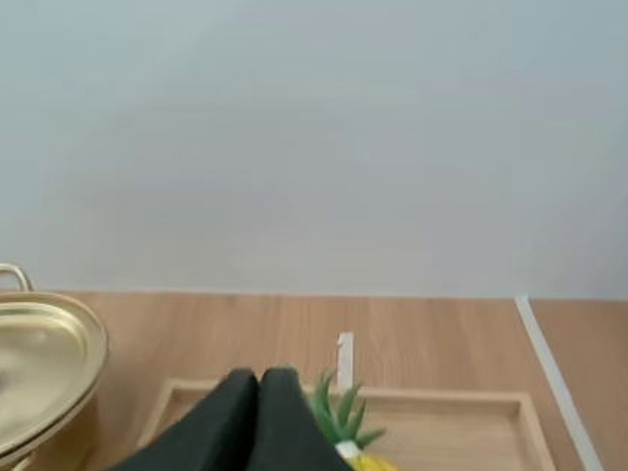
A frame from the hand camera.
**Question:** Give the range difference of pixel x=6, y=227 relative to pixel x=588, y=89. I need it in centimetres. Return JSON.
**Answer:** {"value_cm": 10.6}

**Question:** Find the depth of pixel x=388, y=187. I need it in centimetres. Return JSON.
**Answer:** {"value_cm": 50.3}

**Question:** distance from camera to pixel x=436, y=242 in centimetres? Return JSON.
**Answer:** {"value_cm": 52.7}

**Question:** Determine whether pixel x=448, y=22 or pixel x=40, y=208 is closer to the camera. Return JSON.
**Answer:** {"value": "pixel x=448, y=22"}

**Question:** How far is it from pixel x=6, y=227 over to pixel x=436, y=242 in centimetres? Return JSON.
**Answer:** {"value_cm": 40.8}

**Question:** Measure the straight-line distance from pixel x=388, y=187 to pixel x=40, y=208. I need it in centimetres. Return JSON.
**Answer:** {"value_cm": 32.4}

